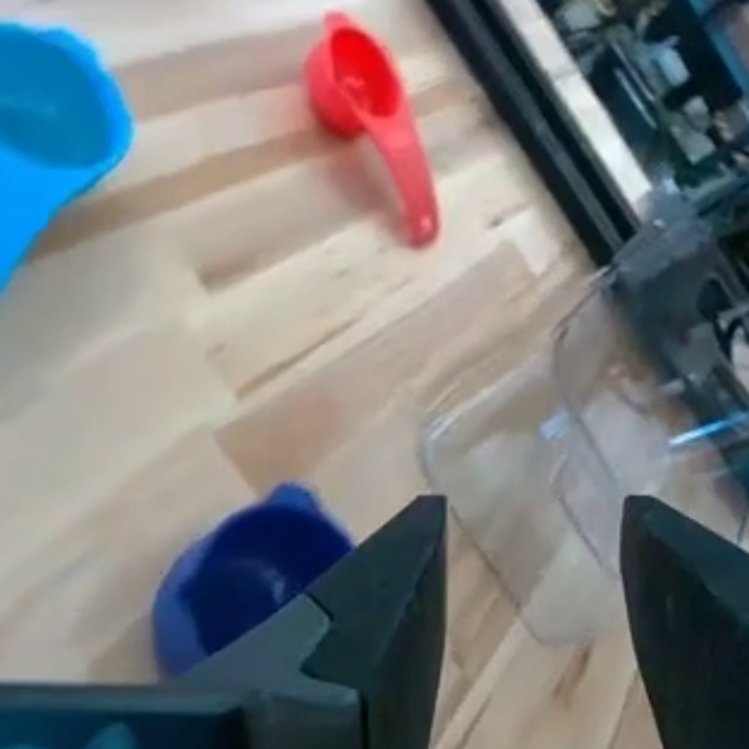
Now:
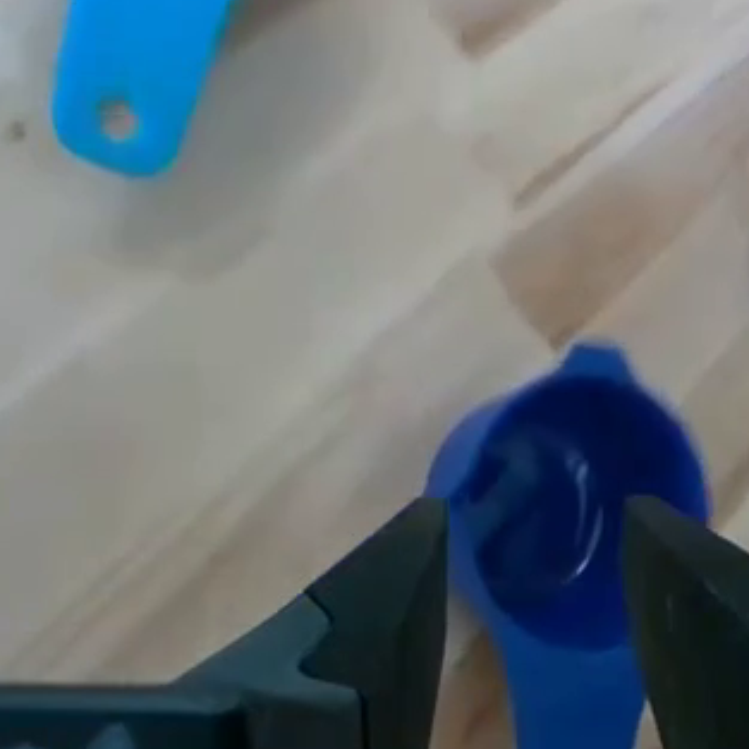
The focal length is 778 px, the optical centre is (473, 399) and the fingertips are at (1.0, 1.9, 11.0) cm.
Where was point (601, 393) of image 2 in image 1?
[299, 523]
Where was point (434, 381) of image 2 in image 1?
[165, 519]
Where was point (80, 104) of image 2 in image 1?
out of view
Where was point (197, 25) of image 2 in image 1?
[8, 242]
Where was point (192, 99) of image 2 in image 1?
out of view
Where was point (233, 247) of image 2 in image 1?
[9, 405]
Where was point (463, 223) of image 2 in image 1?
[195, 405]
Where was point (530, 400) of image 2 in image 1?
[243, 523]
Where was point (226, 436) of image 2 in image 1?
out of view
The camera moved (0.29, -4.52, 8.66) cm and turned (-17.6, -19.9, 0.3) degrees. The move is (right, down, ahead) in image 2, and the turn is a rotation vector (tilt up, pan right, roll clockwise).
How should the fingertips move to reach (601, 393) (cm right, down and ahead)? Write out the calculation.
Same point in image 1: (299, 523)
Lens distortion: small
Without the rotation = (299, 523) rotated by (17.6, 19.9, -0.3) degrees = (575, 280)
Disparity in y = 280 - 393 = -113 px
Pixels from centre = 280 - 399 = -119 px
Depth = (focal length * move down - pixels from centre * move ahead) / disparity = (778 * (-4.52) - (-119) * 8.66) / (-113) = (-3516.56 - (-1030.54)) / (-113) = -2486.02 / (-113) = 22.0 cm
Right of the camera = (x - centre x) * depth / focal length = (601 - 473) * 22.0 / 778 = 3.6 cm
Down from the camera = (y - centre y) * depth / focal length = (393 - 399) * 22.0 / 778 = -0.2 cm
Offset = (right, down, depth) - fingertips = (3.6, -0.2, 22.0) - (1.0, 1.9, 11.0) = (2.6, -2.1, 11.0) cm
Between the fingers? no
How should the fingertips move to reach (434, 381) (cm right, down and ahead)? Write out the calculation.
Same point in image 1: (165, 519)
Lens distortion: small
Without the rotation = (165, 519) rotated by (17.6, 19.9, -0.3) degrees = (452, 277)
Disparity in y = 277 - 381 = -104 px
Pixels from centre = 277 - 399 = -122 px
Depth = (focal length * move down - pixels from centre * move ahead) / disparity = (778 * (-4.52) - (-122) * 8.66) / (-104) = (-3516.56 - (-1056.52)) / (-104) = -2460.04 / (-104) = 23.7 cm
Right of the camera = (x - centre x) * depth / focal length = (434 - 473) * 23.7 / 778 = -1.2 cm
Down from the camera = (y - centre y) * depth / focal length = (381 - 399) * 23.7 / 778 = -0.5 cm
Offset = (right, down, depth) - fingertips = (-1.2, -0.5, 23.7) - (1.0, 1.9, 11.0) = (-2.2, -2.4, 12.7) cm
Between the fingers? no
